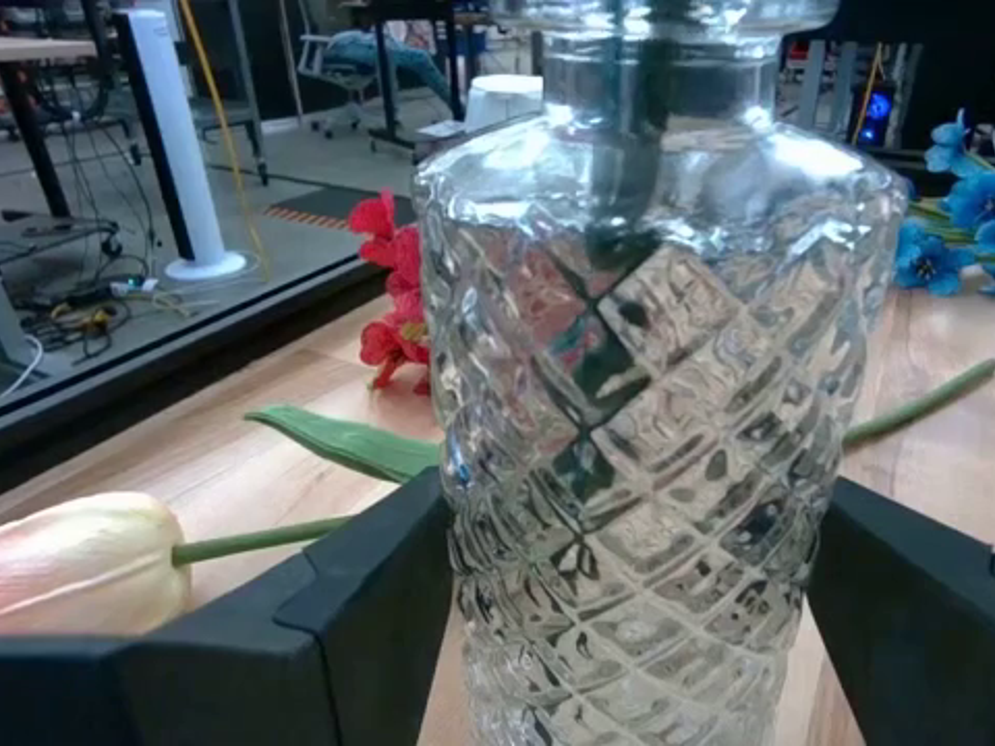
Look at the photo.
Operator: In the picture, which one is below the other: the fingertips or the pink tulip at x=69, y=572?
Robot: the pink tulip at x=69, y=572
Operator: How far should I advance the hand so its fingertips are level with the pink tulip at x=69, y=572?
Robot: 2.0 centimetres
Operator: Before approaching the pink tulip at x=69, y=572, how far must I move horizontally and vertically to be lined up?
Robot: left 11.4 centimetres, down 3.0 centimetres
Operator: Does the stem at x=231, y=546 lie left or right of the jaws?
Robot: left
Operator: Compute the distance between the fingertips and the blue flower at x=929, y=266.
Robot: 30.0 centimetres
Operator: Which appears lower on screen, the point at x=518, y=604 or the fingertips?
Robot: the point at x=518, y=604
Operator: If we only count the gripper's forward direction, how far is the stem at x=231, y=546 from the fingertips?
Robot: 4.1 centimetres
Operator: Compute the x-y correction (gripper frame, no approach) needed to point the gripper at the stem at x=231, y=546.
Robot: left 9.1 centimetres, down 3.7 centimetres
